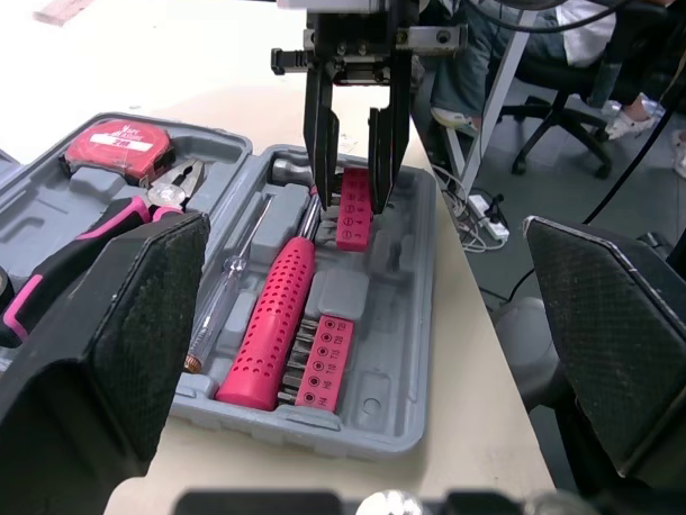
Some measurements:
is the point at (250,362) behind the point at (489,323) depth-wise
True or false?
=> False.
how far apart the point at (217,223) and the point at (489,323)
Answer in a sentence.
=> The straight-line distance between the point at (217,223) and the point at (489,323) is 16 cm.
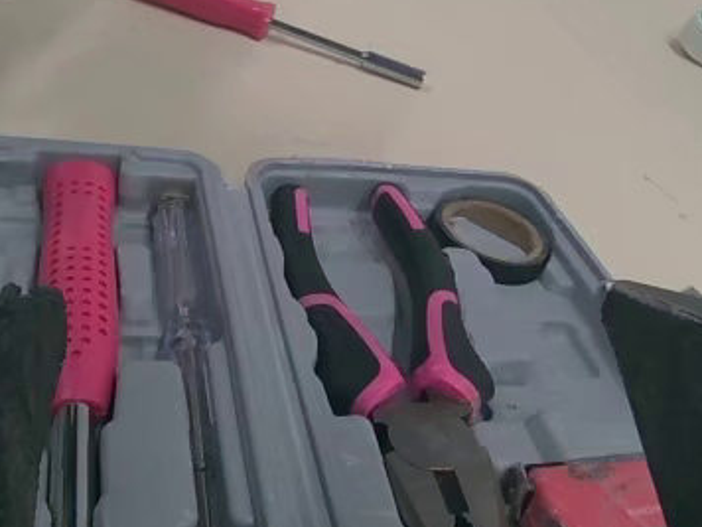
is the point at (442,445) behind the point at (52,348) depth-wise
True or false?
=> True.
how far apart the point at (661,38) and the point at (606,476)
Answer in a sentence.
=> The straight-line distance between the point at (661,38) and the point at (606,476) is 49 cm.
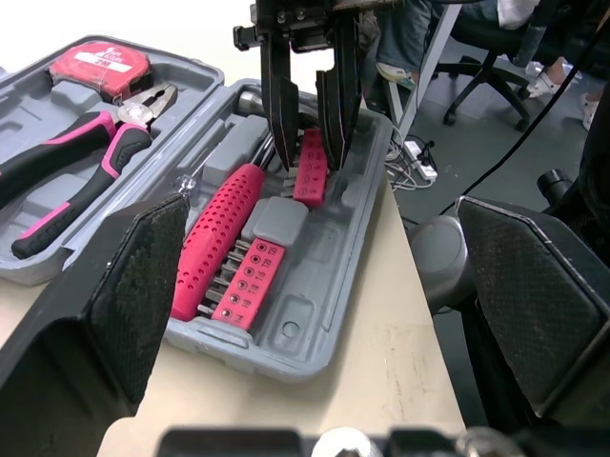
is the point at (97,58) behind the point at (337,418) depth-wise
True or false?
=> True.
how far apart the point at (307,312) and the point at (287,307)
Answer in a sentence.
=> The straight-line distance between the point at (307,312) and the point at (287,307) is 1 cm.
